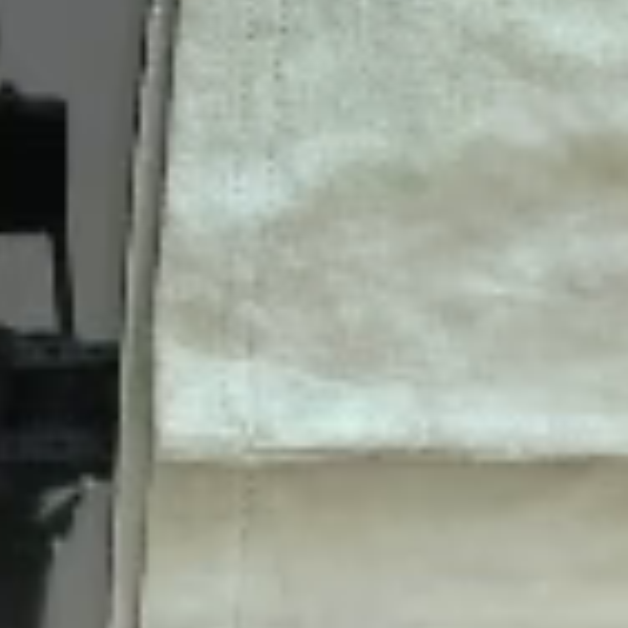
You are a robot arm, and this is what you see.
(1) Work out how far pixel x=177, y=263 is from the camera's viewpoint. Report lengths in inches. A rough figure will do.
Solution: 12 in
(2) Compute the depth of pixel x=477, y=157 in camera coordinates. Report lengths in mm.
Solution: 313 mm
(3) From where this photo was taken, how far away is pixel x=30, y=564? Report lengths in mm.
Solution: 303 mm
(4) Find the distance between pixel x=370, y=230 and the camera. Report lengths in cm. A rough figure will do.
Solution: 31 cm
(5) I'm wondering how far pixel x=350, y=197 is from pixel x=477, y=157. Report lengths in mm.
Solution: 26 mm
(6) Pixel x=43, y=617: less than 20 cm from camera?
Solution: nope
